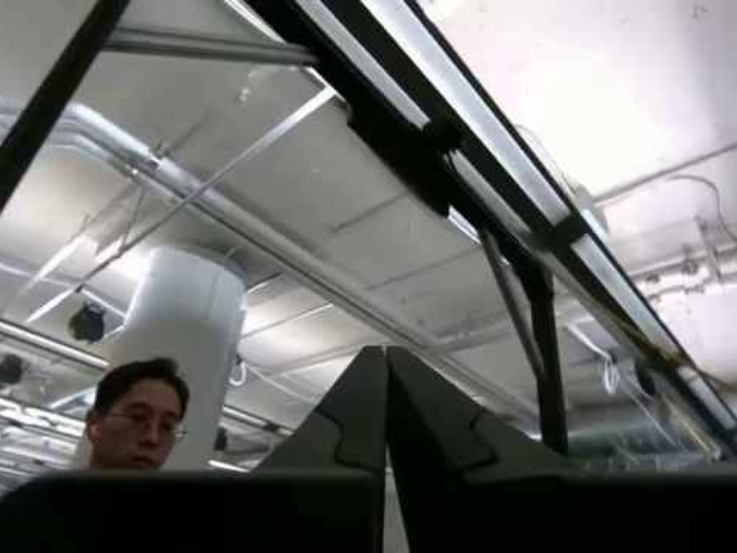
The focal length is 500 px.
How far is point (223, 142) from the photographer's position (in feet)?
7.504

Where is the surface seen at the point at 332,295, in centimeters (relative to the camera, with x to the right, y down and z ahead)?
(-23.5, 12.3, 318.8)

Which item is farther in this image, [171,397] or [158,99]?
[158,99]

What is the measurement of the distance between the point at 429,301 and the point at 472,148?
2.201 m

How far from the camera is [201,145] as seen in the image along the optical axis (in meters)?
2.315

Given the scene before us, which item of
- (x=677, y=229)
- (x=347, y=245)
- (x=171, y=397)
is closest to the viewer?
(x=171, y=397)

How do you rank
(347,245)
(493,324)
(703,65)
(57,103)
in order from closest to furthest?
1. (57,103)
2. (703,65)
3. (347,245)
4. (493,324)

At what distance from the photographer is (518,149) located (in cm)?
128.8

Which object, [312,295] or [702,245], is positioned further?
[312,295]

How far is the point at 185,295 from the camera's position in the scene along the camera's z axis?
2.984 metres

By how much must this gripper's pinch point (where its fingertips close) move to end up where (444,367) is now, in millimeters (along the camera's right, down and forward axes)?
(563, 670, 3677)

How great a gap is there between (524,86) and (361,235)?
1.275 meters

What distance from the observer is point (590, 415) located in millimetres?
4444

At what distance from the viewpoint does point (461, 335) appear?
361.6cm

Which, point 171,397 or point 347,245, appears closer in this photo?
point 171,397

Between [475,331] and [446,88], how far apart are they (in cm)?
262.2

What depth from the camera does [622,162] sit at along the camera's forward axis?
2.201 meters

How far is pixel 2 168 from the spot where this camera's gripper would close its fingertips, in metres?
0.319

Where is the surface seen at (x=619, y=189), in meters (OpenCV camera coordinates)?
(1.147, -0.397, 2.328)

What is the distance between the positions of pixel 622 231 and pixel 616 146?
0.569 m

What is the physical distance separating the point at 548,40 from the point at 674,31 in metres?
0.401

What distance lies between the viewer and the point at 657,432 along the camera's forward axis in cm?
430.0

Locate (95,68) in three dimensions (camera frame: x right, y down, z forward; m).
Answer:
(-1.150, -0.878, 2.037)

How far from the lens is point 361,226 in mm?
2862

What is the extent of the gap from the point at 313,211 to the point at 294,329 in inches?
56.92

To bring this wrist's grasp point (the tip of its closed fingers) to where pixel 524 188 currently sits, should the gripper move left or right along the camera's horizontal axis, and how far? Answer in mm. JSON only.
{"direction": "right", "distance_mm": 425}

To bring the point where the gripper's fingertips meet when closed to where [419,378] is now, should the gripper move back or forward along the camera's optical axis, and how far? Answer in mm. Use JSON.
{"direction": "back", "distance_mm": 23}
